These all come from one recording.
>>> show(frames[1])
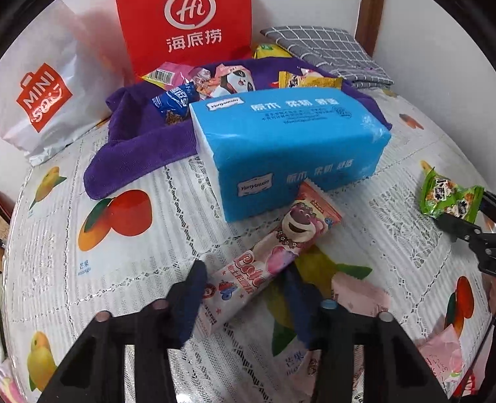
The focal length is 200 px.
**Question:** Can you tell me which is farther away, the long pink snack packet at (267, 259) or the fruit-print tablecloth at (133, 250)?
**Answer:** fruit-print tablecloth

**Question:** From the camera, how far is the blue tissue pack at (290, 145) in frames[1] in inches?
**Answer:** 4

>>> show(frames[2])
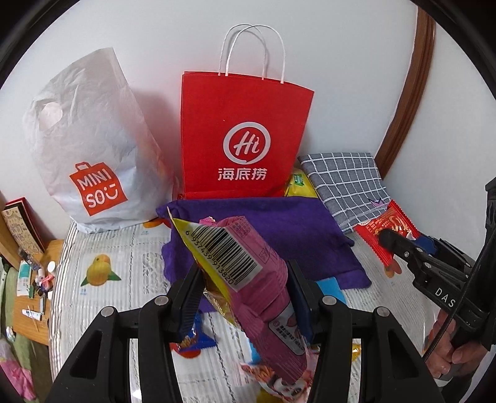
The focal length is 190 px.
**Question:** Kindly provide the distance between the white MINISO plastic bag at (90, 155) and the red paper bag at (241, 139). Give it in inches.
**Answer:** 10

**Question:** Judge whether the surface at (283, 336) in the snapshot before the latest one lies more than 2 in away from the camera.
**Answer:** yes

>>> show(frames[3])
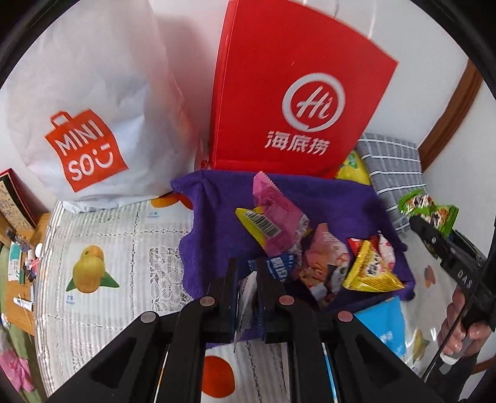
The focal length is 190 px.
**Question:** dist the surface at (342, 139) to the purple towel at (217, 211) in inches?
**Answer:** 8

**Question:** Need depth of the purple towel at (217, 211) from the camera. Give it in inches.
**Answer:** 10

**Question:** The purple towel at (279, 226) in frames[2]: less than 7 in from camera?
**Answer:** no

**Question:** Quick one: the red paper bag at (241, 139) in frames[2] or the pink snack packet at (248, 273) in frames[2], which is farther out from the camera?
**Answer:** red paper bag

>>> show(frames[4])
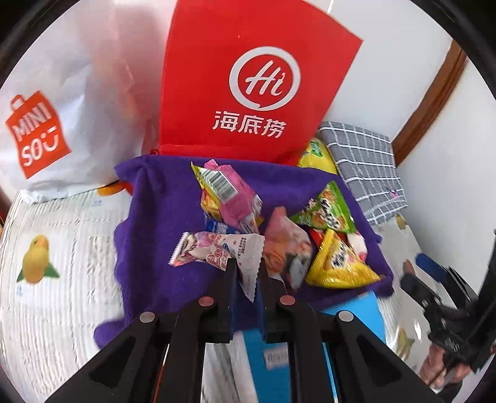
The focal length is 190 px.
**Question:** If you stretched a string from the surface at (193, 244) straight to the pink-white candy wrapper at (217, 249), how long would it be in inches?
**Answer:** 1

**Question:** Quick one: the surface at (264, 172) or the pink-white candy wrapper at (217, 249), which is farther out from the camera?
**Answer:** surface at (264, 172)

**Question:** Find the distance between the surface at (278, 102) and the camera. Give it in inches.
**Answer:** 8

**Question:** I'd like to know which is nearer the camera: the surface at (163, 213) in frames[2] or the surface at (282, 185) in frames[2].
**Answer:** surface at (163, 213) in frames[2]

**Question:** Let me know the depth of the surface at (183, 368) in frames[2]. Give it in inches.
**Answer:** 7

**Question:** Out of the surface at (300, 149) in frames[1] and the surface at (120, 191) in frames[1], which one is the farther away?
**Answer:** surface at (120, 191) in frames[1]

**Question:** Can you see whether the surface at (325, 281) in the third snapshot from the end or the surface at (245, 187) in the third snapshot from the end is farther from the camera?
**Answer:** surface at (245, 187) in the third snapshot from the end

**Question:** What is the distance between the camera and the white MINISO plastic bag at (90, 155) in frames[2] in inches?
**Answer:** 8

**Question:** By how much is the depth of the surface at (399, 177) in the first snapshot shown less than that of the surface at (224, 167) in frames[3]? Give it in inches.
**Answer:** 3

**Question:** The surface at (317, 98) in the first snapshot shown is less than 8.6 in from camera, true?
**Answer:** yes

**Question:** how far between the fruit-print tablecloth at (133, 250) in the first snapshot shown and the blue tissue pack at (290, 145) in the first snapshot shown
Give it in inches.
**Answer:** 5

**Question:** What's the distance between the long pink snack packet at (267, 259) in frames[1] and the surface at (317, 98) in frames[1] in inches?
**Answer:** 5

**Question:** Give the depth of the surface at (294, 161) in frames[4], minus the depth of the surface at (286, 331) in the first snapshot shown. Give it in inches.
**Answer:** 8

